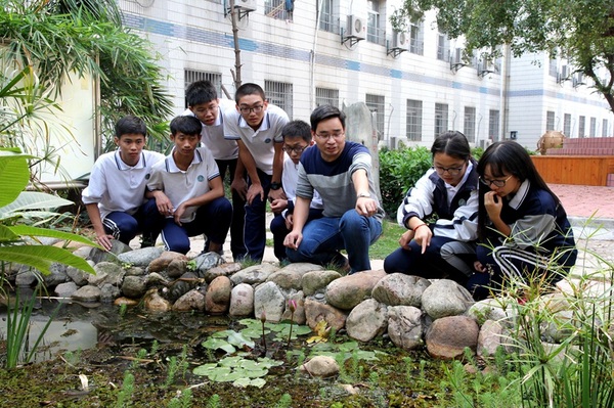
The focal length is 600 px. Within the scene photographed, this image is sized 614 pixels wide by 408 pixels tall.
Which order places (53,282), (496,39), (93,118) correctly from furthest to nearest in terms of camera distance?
(496,39)
(93,118)
(53,282)

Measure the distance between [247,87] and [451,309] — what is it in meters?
2.22

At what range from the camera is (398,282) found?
2.99m

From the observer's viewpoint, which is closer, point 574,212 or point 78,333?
point 78,333

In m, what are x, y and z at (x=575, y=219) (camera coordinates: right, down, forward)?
(3.39, 0.19, 7.54)

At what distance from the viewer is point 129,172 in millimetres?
4375

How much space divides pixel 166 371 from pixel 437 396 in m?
1.14

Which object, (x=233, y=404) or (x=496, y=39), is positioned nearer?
(x=233, y=404)

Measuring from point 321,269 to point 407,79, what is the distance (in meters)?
18.6

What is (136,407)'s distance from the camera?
217 centimetres

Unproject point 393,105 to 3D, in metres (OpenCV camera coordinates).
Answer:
(2.95, -3.35, 20.39)

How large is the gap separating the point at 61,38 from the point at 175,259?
10.5ft

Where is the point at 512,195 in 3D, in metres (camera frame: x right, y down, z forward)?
(1.00, -0.04, 2.91)

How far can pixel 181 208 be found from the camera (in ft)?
14.1

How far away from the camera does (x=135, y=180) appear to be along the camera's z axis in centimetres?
440

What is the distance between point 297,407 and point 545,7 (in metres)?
10.3

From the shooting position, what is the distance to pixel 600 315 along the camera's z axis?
1.47 meters

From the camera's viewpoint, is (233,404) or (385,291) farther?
(385,291)

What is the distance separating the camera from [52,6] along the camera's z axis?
696 centimetres

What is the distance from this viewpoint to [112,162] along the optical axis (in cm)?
434

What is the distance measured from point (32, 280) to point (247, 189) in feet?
5.45

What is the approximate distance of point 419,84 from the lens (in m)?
21.7

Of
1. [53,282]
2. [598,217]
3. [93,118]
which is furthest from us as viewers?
[598,217]
